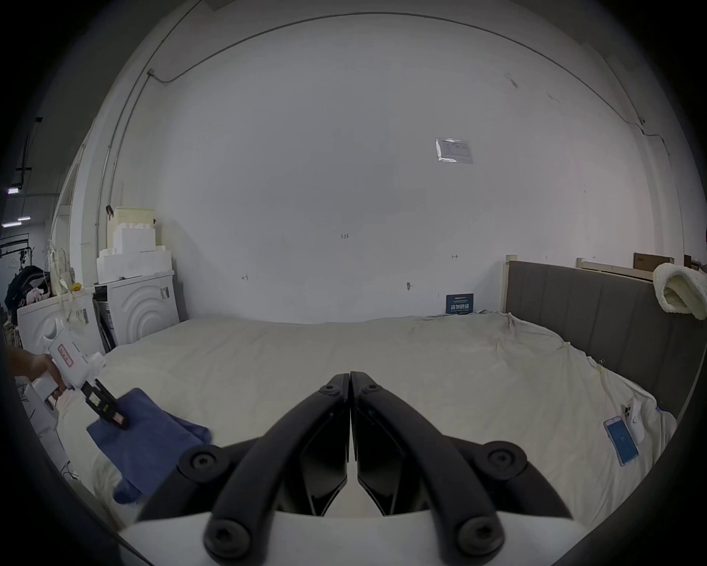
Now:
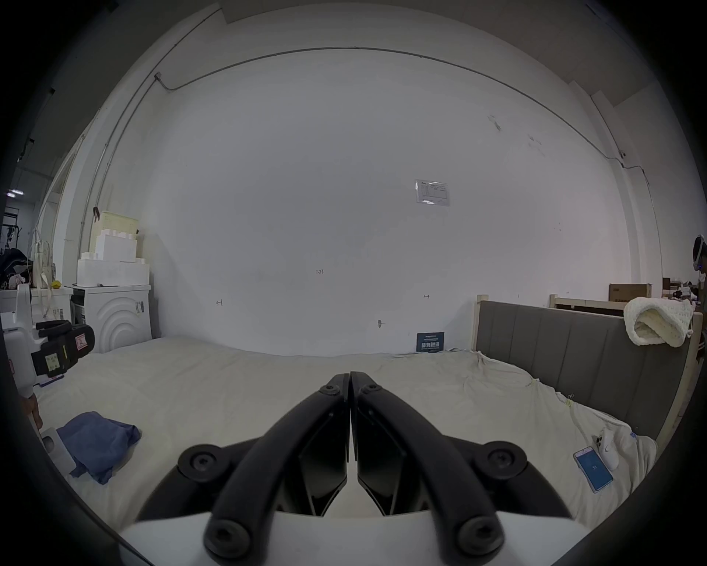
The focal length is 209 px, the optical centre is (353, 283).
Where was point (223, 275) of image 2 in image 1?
[246, 250]
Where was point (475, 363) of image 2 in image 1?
[506, 325]
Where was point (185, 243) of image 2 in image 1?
[204, 224]
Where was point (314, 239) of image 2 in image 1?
[336, 204]
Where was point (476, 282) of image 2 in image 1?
[504, 242]
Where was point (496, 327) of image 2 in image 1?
[526, 287]
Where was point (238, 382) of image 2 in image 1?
[269, 353]
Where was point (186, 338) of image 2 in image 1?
[214, 316]
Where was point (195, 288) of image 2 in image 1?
[219, 266]
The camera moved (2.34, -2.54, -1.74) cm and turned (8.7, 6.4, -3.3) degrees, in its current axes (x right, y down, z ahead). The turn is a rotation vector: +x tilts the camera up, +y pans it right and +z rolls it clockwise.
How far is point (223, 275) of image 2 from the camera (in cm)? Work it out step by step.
In image 1: (246, 250)
Lens distortion: too large to triangulate
Estimated depth ≈ 113.6 cm
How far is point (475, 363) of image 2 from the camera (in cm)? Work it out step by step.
In image 1: (506, 325)
Lens distortion: too large to triangulate
Estimated depth ≈ 84.1 cm
